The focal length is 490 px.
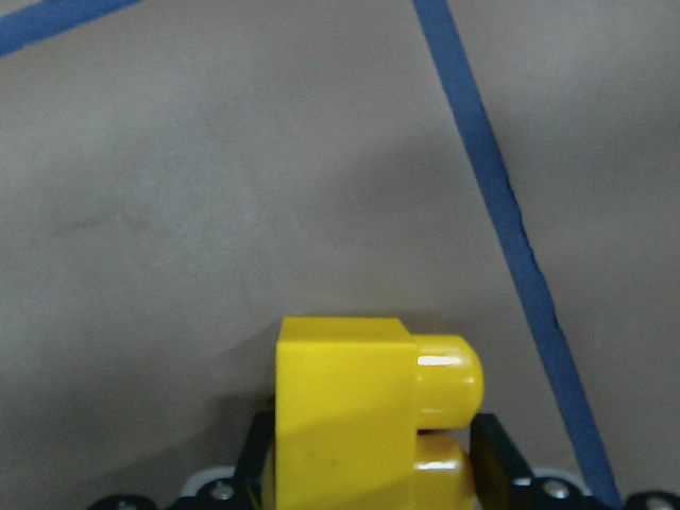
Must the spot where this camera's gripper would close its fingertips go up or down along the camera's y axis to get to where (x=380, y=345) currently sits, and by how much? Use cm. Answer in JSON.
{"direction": "up", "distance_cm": 3.4}

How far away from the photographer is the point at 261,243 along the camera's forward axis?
6.11 inches

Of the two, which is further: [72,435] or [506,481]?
[72,435]

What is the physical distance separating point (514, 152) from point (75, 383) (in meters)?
0.158

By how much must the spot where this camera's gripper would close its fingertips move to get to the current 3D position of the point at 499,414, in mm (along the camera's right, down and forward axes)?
(41, -4, 6)

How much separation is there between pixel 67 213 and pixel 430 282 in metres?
0.115

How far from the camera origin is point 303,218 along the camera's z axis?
15.5 cm

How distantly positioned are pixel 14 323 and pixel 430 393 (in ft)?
0.423

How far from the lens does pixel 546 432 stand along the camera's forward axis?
169 mm

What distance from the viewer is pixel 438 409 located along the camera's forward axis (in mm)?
137

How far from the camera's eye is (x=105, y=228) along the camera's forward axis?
0.152 m

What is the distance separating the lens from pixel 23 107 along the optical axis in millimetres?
147

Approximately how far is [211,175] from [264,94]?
0.030m

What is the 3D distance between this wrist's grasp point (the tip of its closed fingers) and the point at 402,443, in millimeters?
29

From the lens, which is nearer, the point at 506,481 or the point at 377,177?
the point at 506,481

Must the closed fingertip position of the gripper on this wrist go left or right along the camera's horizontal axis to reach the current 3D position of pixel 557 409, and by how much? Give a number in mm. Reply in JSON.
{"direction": "right", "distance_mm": 61}

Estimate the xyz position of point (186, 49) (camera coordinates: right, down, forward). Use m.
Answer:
(-0.047, -0.062, 0.148)

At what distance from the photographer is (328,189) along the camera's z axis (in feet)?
0.508

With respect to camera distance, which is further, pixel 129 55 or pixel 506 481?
pixel 129 55

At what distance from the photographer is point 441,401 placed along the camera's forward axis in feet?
0.448

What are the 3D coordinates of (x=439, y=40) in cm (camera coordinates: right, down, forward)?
(3.0, -6.7, 15.2)

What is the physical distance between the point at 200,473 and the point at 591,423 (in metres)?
0.130

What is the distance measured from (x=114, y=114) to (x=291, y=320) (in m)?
0.082

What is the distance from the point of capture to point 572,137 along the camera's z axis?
15.8 centimetres

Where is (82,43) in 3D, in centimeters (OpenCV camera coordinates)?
(-7.7, -6.4, 14.6)
